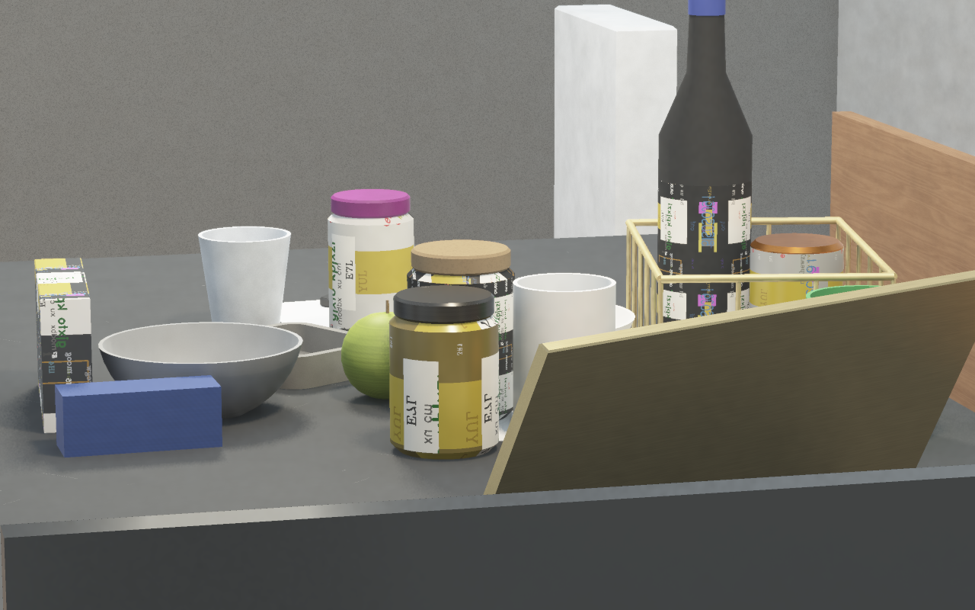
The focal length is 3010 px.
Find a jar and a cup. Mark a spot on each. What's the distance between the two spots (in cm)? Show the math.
Jar: pixel (444, 372), depth ≈ 212.9 cm
Cup: pixel (245, 273), depth ≈ 253.9 cm
Gap across the image ≈ 18.9 cm
Depth gap = 253.9 - 212.9 = 41.0 cm
Straight-line distance = √(gap across the image² + depth gap²) = √(18.9² + 41.0²) = 45.1 cm
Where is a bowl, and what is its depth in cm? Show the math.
Location: (207, 347)
Opposite edges: (108, 370), (291, 370)
Size in the image = 291 - 108 = 183 px
Physical size ≈ 13.7 cm
Distance = focal length × physical size / size in the image = 3010 × 13.7 / 183 = 225.3 cm
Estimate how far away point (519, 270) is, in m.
2.88
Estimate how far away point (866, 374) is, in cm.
174.6
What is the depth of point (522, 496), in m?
1.26
